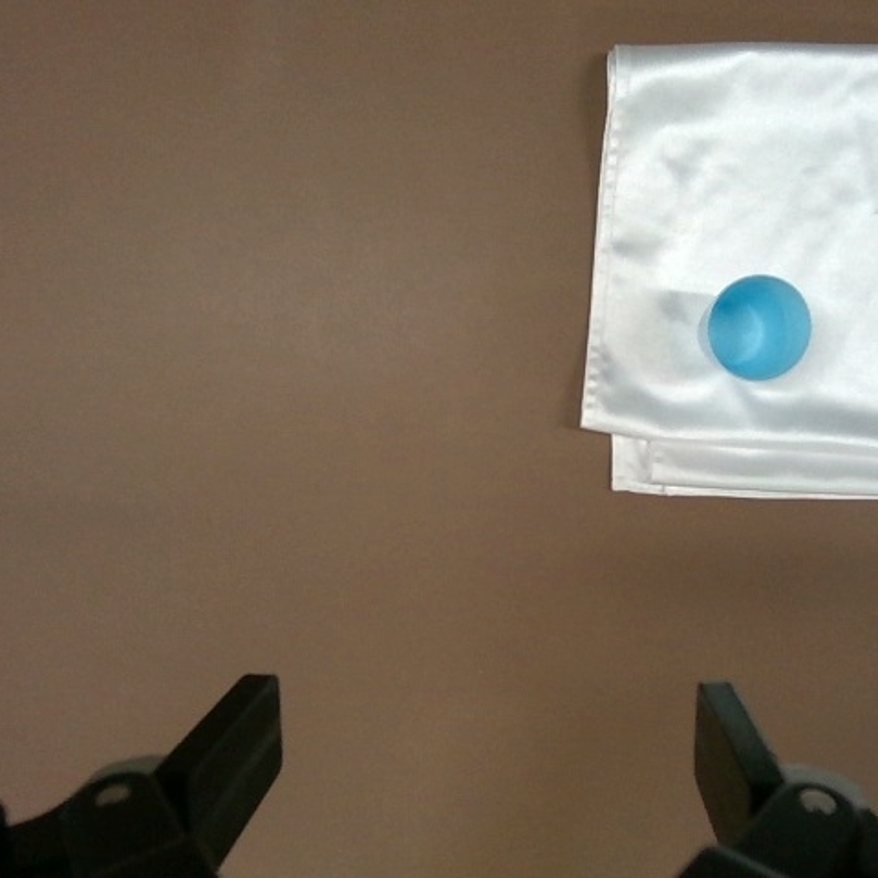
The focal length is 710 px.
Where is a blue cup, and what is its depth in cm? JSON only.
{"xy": [758, 321], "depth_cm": 51.1}
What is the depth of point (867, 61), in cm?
55.2
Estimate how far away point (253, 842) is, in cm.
64.6
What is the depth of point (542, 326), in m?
0.59
